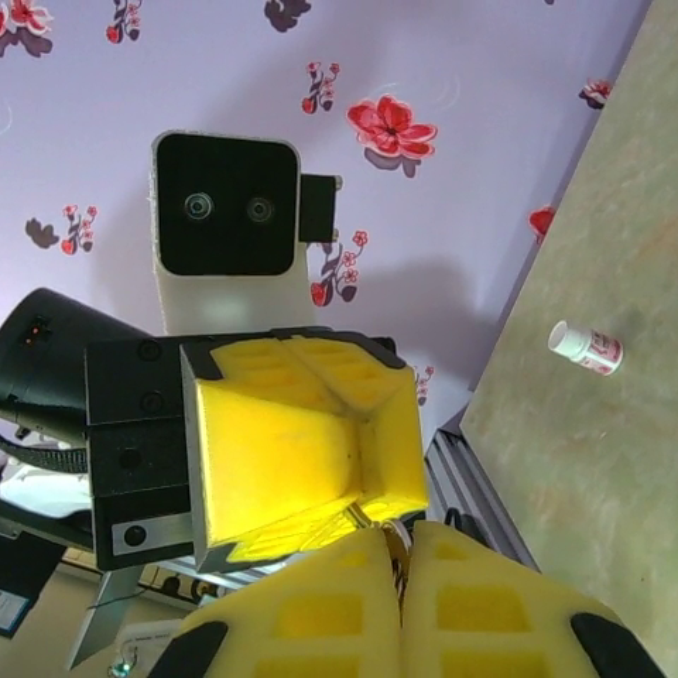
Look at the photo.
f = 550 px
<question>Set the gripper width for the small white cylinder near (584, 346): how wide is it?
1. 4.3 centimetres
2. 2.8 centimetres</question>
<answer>2. 2.8 centimetres</answer>
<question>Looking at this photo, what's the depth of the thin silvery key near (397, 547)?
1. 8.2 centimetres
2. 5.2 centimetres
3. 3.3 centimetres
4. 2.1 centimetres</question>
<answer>1. 8.2 centimetres</answer>
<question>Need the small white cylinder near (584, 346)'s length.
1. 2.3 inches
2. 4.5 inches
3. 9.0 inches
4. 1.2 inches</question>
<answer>1. 2.3 inches</answer>
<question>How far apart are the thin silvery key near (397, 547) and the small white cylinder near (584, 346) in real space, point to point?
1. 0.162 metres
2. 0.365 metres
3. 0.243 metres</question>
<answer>2. 0.365 metres</answer>
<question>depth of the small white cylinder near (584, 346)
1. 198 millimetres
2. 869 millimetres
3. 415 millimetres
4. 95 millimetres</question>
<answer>3. 415 millimetres</answer>
